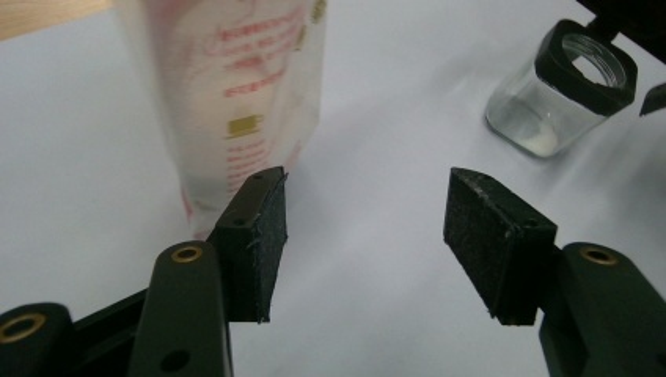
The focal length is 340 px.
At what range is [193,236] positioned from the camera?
8.13 inches

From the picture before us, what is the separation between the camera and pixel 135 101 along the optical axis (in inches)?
9.33

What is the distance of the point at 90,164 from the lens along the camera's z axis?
211 millimetres

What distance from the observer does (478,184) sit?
9.1 cm

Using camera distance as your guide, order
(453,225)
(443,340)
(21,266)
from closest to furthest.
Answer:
(453,225) → (21,266) → (443,340)

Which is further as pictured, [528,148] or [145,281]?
[528,148]

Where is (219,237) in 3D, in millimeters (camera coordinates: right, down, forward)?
(-25, 11, 74)

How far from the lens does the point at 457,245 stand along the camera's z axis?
0.097 m

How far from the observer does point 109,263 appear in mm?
191

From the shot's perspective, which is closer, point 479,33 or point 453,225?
point 453,225

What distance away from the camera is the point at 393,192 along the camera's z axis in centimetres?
26.0

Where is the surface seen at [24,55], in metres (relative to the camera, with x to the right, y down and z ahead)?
(-0.211, -0.091, 0.231)

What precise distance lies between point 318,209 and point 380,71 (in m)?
0.155

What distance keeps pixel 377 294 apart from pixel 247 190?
15.5 centimetres

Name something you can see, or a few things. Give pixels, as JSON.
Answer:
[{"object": "pouch", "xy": [236, 95]}]

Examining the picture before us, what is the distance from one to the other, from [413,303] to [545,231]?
0.168 metres

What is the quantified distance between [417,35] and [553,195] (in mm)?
204

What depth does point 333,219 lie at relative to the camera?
23.7 centimetres
